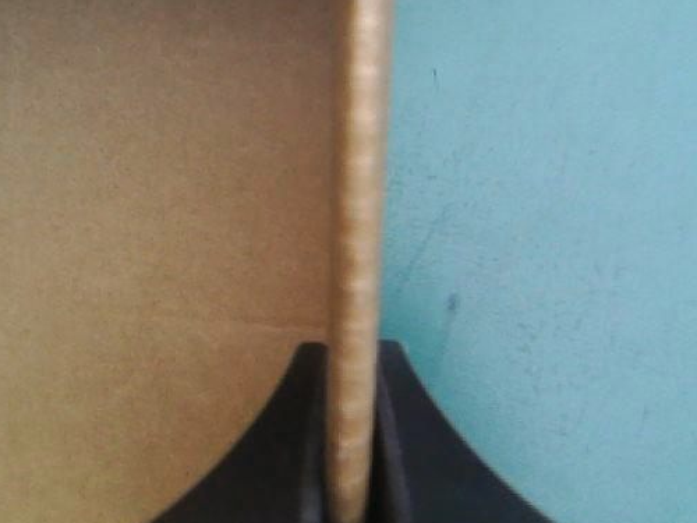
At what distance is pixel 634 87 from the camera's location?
1.336ft

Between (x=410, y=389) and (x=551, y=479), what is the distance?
0.30 m

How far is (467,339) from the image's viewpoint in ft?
1.27

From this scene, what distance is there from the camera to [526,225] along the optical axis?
1.305 ft

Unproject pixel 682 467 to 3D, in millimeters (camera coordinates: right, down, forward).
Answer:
(169, 104, 362)

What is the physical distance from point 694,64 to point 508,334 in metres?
0.20

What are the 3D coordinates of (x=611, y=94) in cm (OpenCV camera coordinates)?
(15.7, -10.0, 40.8)

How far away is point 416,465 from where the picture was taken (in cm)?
8.3

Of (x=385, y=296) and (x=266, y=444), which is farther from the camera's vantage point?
(x=385, y=296)

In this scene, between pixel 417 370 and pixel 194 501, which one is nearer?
pixel 194 501

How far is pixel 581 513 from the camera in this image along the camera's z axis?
364 mm

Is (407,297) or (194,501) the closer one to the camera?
(194,501)

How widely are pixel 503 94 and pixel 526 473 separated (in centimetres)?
21.7

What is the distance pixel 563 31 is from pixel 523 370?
0.21 m

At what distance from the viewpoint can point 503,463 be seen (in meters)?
0.37

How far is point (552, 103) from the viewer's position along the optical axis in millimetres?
411

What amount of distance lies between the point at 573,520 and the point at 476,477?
1.041 feet

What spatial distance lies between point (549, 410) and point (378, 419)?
0.31m

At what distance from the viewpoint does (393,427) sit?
91 millimetres

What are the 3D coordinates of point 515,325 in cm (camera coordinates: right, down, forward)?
(9.2, 3.5, 38.7)

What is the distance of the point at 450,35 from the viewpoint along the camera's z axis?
42.9 cm
